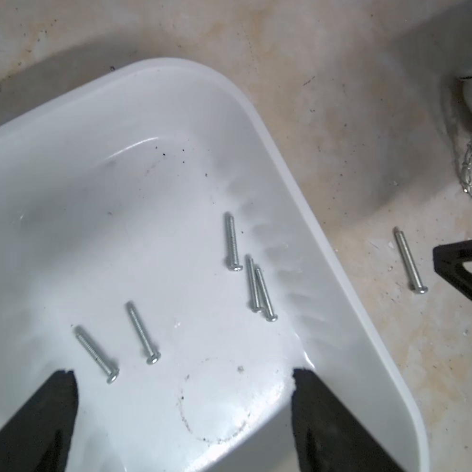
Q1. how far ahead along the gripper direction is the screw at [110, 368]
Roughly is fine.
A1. 7 cm ahead.

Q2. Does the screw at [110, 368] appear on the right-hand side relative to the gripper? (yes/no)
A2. no

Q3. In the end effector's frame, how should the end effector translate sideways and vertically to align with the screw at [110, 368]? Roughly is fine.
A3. You'd move 5 cm to the left and 8 cm down.

